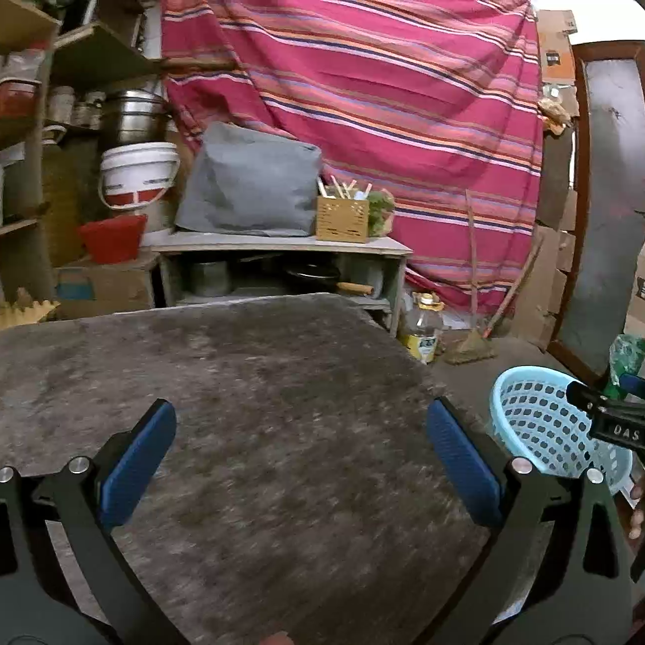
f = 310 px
1. Turn this picture through a full turn: is the white bucket at [138, 173] then on the right or left of it?
left
2. Suppose the image is mirrored across its horizontal midline. Is the light blue basket at [535, 421] then left or right of centre?
right
